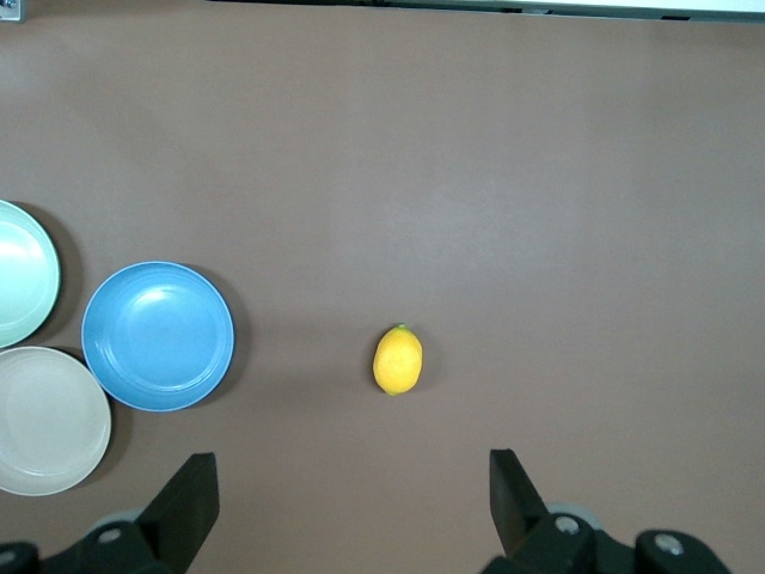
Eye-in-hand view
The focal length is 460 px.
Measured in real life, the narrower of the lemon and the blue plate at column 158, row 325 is the lemon.
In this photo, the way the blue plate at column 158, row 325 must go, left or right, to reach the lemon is right.
